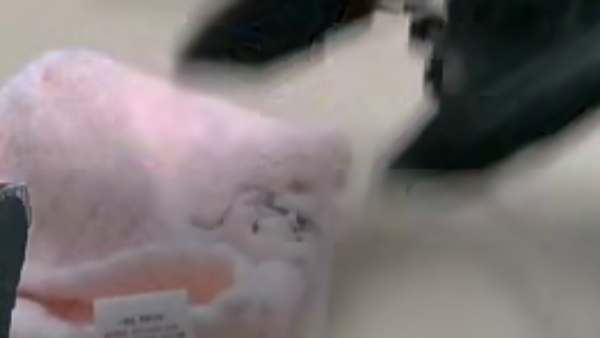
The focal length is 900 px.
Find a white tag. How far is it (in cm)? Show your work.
Pixel: (140, 327)
Endpoints: (99, 337), (192, 324)
Span in the image = sqrt((192 - 99)^2 + (337 - 324)^2) = 94 px
Physical span: about 2.5 cm
Depth = focal length * physical span / span in the image = 900 * 2.5 / 94 = 23.9 cm
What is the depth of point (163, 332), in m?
0.24
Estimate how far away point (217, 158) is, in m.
0.32
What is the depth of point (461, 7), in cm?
25.0
